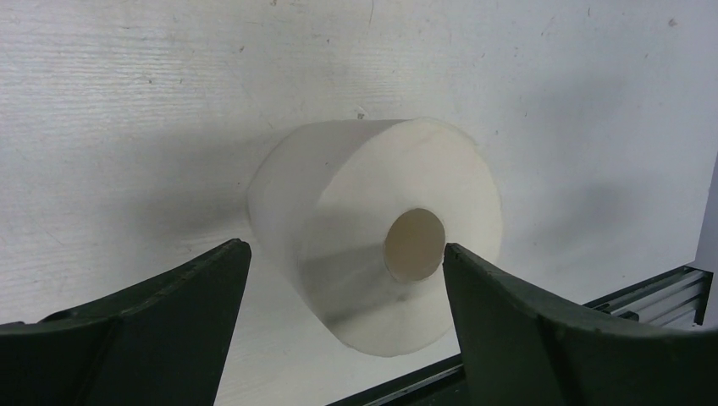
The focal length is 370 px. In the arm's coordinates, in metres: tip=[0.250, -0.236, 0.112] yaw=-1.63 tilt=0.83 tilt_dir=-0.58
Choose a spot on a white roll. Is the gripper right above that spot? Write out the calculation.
White roll: at (372, 190)
Going straight down, the gripper lands at: (344, 248)
Error right in the image ≈ 0.013 m
Error up in the image ≈ 0.023 m
Image right, in the arm's axes = (cos(yaw), sin(yaw)) = (cos(-1.63), sin(-1.63)) = (-0.059, -0.998)
Image up, in the arm's axes = (-sin(yaw), cos(yaw)) = (0.998, -0.059)
Move = error right * image right + error up * image up = 0.013 * (-0.059, -0.998) + 0.023 * (0.998, -0.059) = (0.022, -0.014) m
Goal = tip + move = (0.250, -0.236) + (0.022, -0.014) = (0.272, -0.250) m
Length of the move = sqrt(0.022^2 + (-0.014)^2) = 0.026 m
Lined up (within 0.02 m)? 0.026 >= 0.02, so no
